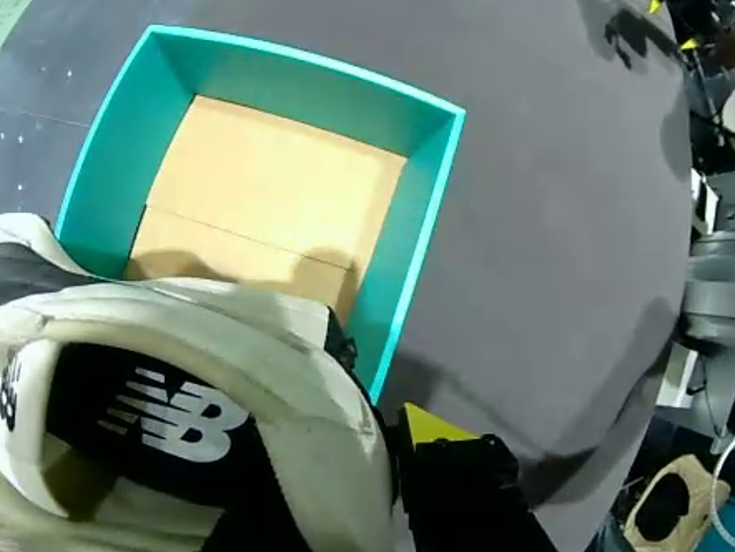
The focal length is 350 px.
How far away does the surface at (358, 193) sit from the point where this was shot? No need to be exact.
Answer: 15 in
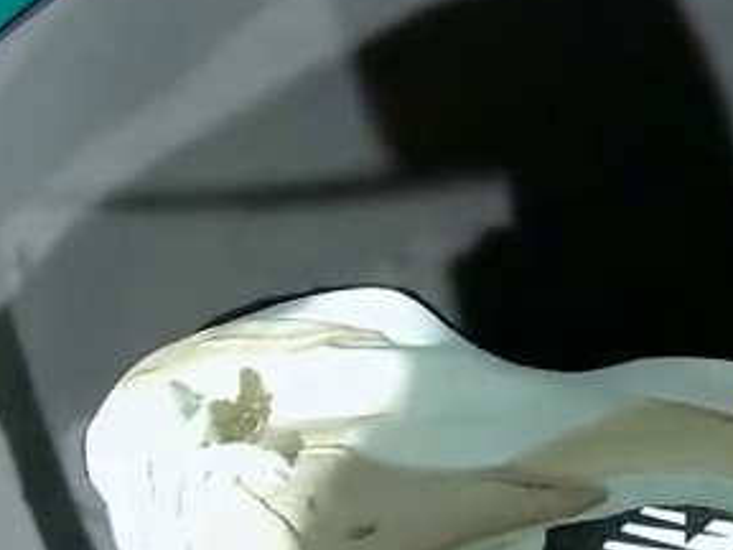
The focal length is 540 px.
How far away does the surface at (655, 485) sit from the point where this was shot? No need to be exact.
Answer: 3 in
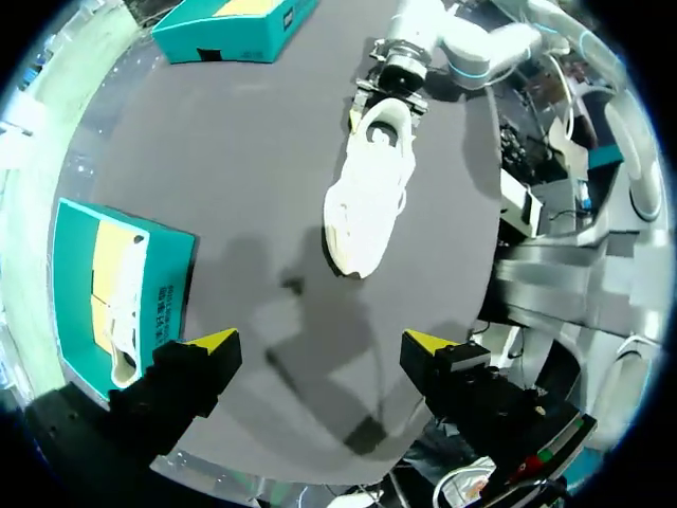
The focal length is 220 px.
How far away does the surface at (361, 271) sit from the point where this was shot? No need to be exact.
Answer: 13 in
